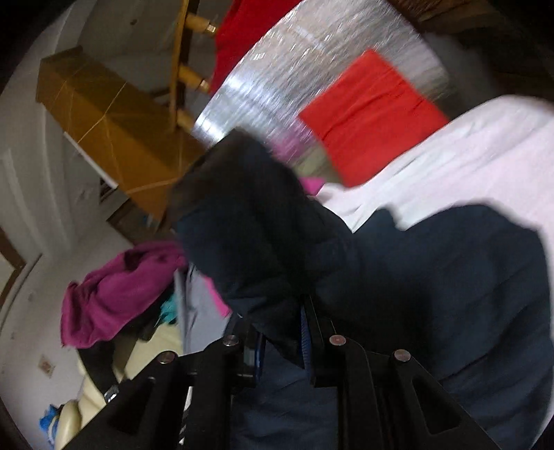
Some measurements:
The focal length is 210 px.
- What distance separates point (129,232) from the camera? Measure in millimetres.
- 3768 millimetres
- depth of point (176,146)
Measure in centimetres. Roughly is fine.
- 85 centimetres
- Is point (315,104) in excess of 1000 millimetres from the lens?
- no
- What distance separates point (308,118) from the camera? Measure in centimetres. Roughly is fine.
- 64 centimetres
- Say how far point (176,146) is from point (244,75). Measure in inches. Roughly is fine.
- 18 inches
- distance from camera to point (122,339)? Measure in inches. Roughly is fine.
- 24 inches
